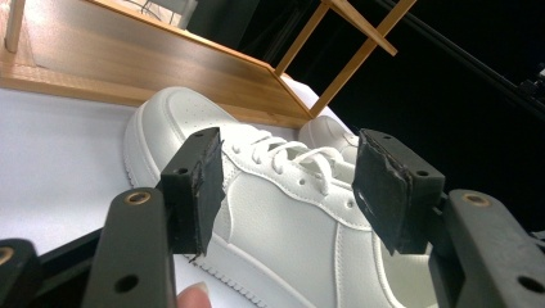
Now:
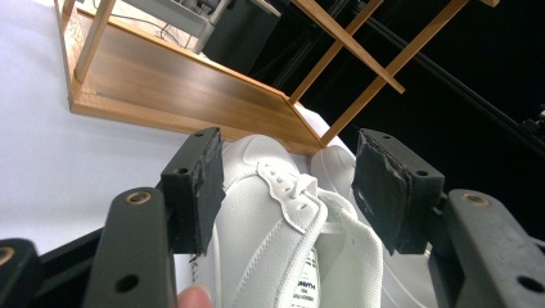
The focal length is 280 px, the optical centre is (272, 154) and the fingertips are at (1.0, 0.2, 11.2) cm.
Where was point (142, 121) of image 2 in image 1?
[96, 96]
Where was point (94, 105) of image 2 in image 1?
[32, 79]
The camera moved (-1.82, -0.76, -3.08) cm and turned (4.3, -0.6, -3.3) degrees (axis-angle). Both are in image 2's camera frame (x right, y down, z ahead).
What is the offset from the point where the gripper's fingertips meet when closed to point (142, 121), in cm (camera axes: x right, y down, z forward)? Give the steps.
Match in image 1: (96, 96)
Lens distortion: small
Corrected for the turn = (96, 96) rotated by (-4.3, 0.6, 3.3) degrees = (105, 108)
Shift in x = 105 - 142 = -37 px
Pixels from centre = 105 - 272 = -167 px
Depth = (focal length * move right - pixels from centre * move ahead) / shift = (280 * (-1.82) - (-167) * (-3.08)) / (-37) = (-509.6 - 514.36) / (-37) = -1023.96 / (-37) = 27.7 cm
Right of the camera ≈ -13.0 cm
Down from the camera ≈ -3.3 cm
Offset = (right, down, depth) - fingertips = (-13.0, -3.3, 27.7) - (1.0, 0.2, 11.2) = (-14.0, -3.5, 16.5) cm
Is that point where the fingertips would close? no
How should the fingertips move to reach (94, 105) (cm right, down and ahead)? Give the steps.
Match in image 1: (32, 79)
Lens distortion: small
Corrected for the turn = (32, 79) rotated by (-4.3, 0.6, 3.3) degrees = (45, 89)
Shift in x = 45 - 94 = -49 px
Pixels from centre = 45 - 272 = -227 px
Depth = (focal length * move right - pixels from centre * move ahead) / shift = (280 * (-1.82) - (-227) * (-3.08)) / (-49) = (-509.6 - 699.16) / (-49) = -1208.76 / (-49) = 24.7 cm
Right of the camera ≈ -15.9 cm
Down from the camera ≈ -4.3 cm
Offset = (right, down, depth) - fingertips = (-15.9, -4.3, 24.7) - (1.0, 0.2, 11.2) = (-16.9, -4.5, 13.5) cm
Is that point where the fingertips would close? no
